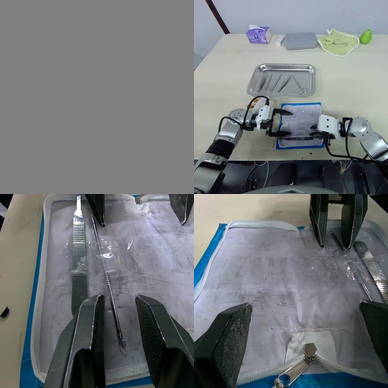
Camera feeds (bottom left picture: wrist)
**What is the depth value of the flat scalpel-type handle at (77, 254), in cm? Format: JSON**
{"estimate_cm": 12.5}

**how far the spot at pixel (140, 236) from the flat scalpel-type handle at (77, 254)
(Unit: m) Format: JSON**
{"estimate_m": 0.058}

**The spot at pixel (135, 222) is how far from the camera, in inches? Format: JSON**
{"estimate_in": 5.7}

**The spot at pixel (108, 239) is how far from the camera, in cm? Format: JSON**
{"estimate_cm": 13.3}

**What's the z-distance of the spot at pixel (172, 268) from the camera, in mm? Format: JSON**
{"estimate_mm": 121}

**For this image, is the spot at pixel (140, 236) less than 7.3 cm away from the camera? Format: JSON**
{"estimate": false}

